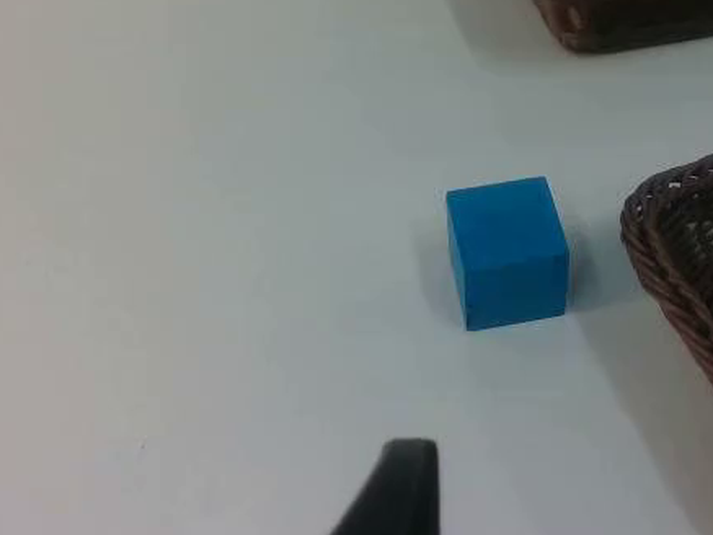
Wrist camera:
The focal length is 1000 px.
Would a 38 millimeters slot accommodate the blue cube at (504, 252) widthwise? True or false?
False.
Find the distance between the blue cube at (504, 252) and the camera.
Roughly 447 millimeters from the viewpoint.
